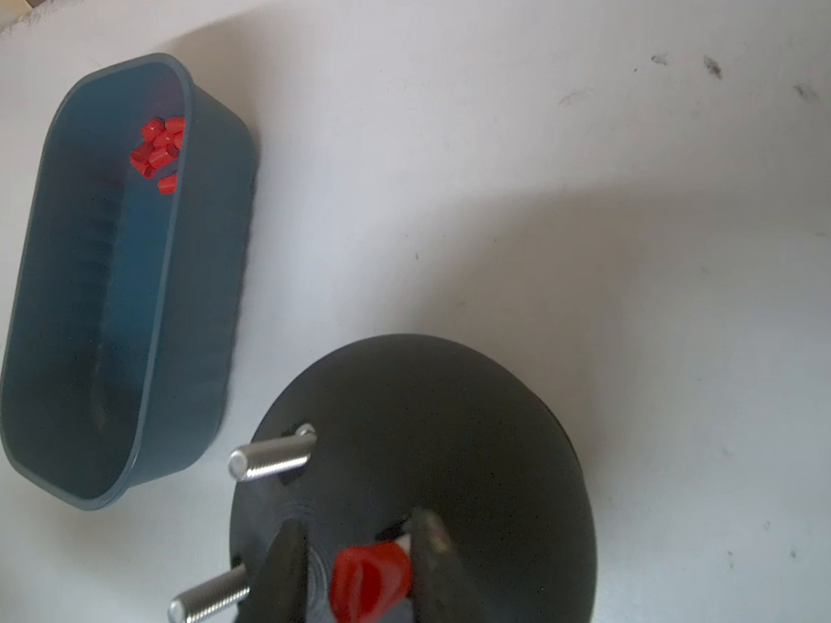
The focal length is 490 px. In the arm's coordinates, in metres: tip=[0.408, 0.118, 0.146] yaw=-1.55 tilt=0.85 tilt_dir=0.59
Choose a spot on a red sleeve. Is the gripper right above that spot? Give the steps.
Red sleeve: at (365, 582)
Spot straight below the gripper: (353, 548)
Error right in the image ≈ 0.004 m
Error up in the image ≈ -0.004 m
Image right, in the arm's axes = (cos(yaw), sin(yaw)) = (cos(-1.55), sin(-1.55)) = (0.021, -1.000)
Image up, in the arm's axes = (-sin(yaw), cos(yaw)) = (1.000, 0.021)
Move = error right × image right + error up × image up = 0.004 × (0.021, -1.000) + (-0.004) × (1.000, 0.021) = (-0.004, -0.004) m
Goal = tip + move = (0.408, 0.118) + (-0.004, -0.004) = (0.404, 0.114) m
Length of the move = √((-0.004)² + (-0.004)²) = 0.006 m
Lined up (within 0.02 m)? 0.006 < 0.02, so yes
